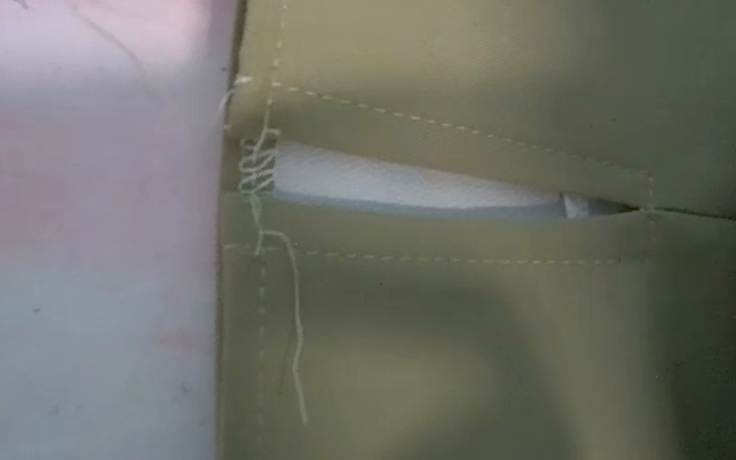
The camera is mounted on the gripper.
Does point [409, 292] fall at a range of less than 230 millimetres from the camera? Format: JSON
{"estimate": true}
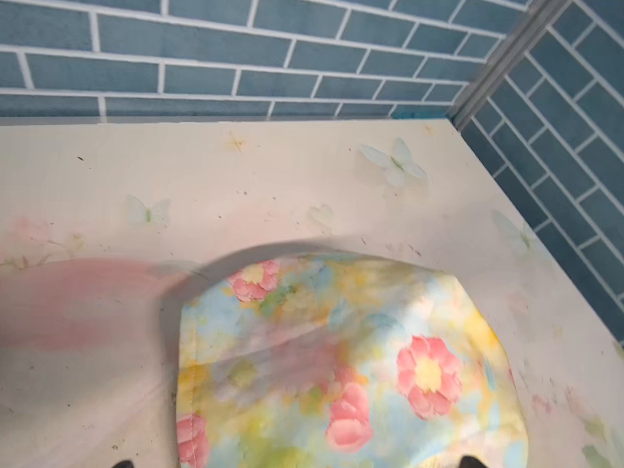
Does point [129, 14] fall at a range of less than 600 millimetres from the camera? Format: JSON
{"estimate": true}
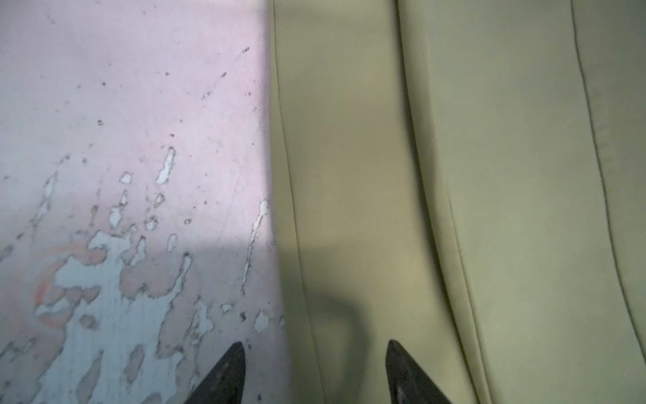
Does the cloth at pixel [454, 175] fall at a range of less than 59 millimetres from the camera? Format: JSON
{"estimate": false}
